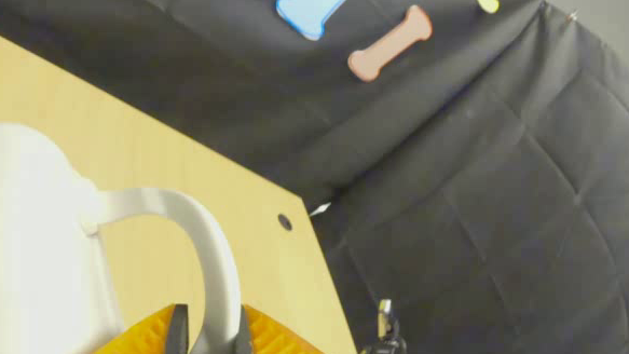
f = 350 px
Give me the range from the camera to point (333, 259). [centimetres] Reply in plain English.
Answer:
Around 138.3 centimetres.
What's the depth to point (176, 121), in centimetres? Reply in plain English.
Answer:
The depth is 103.0 centimetres.
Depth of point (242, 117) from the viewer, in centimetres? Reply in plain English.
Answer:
The camera is 112.3 centimetres from point (242, 117).
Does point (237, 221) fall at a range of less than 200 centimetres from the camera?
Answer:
Yes.
